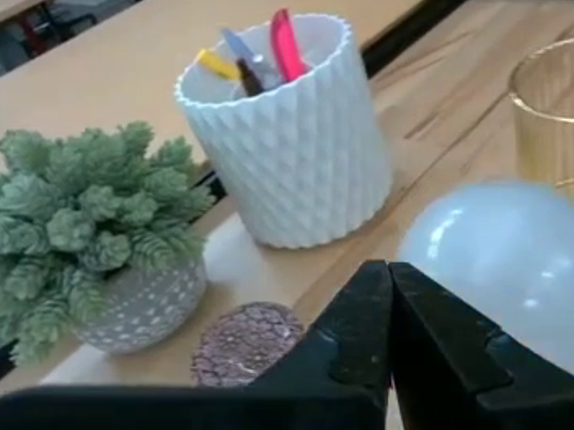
(1) Please report the distance between the lens and pixel <346, 111>. Answer in centimetres. Roughly is fine. Digits only.
Solution: 31
(2) From the camera, how far is pixel <390, 116> in centimetres? Roughly is fine. Digits only.
Solution: 46
(3) For my depth test, please say which of pixel <287, 318> and pixel <372, 4> is the farther object.
Solution: pixel <372, 4>
(4) I'm checking: pixel <209, 334> further than 65 centimetres from the camera? (Y/N)
Solution: N.
(5) How far away from the viewer does pixel <320, 282> sit in centimetres? Roughly is fine. Digits only.
Solution: 34
(6) Give me the direct distance from pixel <346, 111> to pixel <287, 318>. Answer in centimetres. Roughly is fine. Digits only.
Solution: 13
(7) From pixel <390, 116>, how far is pixel <372, 4> in centimetres? Roughly is fine. Digits only.
Solution: 30
